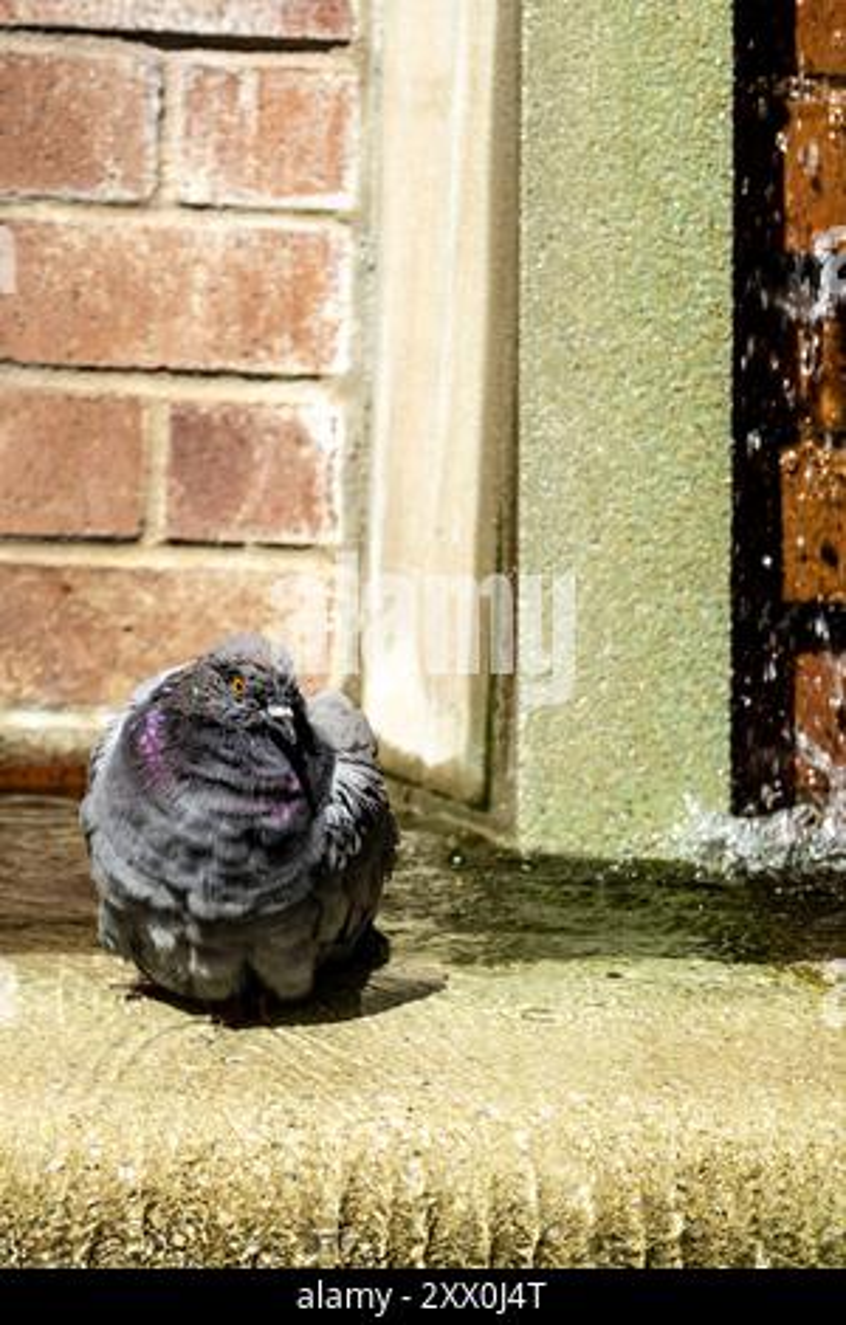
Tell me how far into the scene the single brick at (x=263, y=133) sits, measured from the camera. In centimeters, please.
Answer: 197.4 centimeters
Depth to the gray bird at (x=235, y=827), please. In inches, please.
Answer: 54.0 inches
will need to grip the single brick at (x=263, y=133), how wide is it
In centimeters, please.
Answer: 11.1 centimeters
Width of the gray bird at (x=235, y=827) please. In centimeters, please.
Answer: 14.1 centimeters
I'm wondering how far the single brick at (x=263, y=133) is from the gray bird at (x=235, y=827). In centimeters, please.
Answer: 73.1 centimeters
